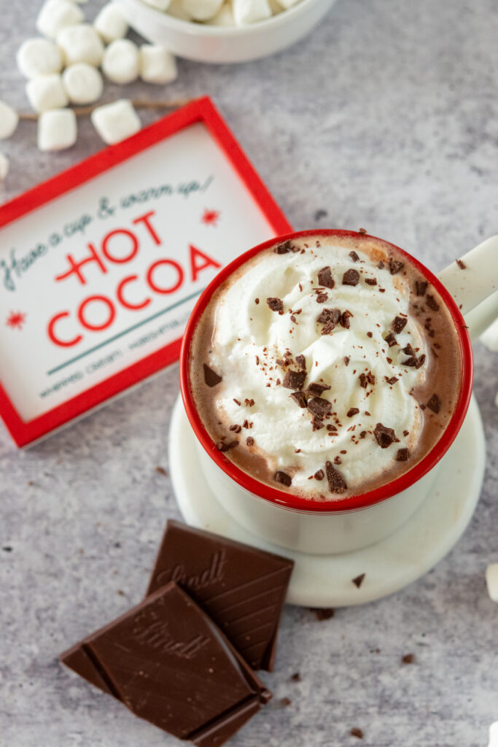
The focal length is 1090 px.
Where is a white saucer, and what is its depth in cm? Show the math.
Pixel: (369, 560)
Endpoints: (183, 516), (465, 527)
Size in the image = √((465 − 183)² + (527 − 516)²) = 282 px
Physical size ≈ 8.1 cm
Distance from the camera = focal length × physical size ÷ size in the image = 1090 × 8.1 ÷ 282 = 31.3 cm
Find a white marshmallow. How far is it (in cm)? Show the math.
Pixel: (116, 121)
Endpoints: (93, 125), (137, 117)
Size in the image = √((137 − 93)² + (125 − 117)²) = 45 px
Physical size ≈ 1.5 cm
Distance from the camera = focal length × physical size ÷ size in the image = 1090 × 1.5 ÷ 45 = 36.3 cm
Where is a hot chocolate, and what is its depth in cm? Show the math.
Pixel: (326, 366)
Endpoints: (194, 395), (456, 337)
Size in the image = √((456 − 194)² + (395 − 337)²) = 268 px
Physical size ≈ 6.4 cm
Distance from the camera = focal length × physical size ÷ size in the image = 1090 × 6.4 ÷ 268 = 26.0 cm
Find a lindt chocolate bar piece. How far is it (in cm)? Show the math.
Pixel: (227, 586)
Endpoints: (165, 529), (277, 629)
Size in the image = √((277 − 165)² + (629 − 529)²) = 150 px
Physical size ≈ 4.4 cm
Distance from the camera = focal length × physical size ÷ size in the image = 1090 × 4.4 ÷ 150 = 32.0 cm
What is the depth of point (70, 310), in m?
0.346
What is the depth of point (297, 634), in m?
0.327
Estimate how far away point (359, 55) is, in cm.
36.6
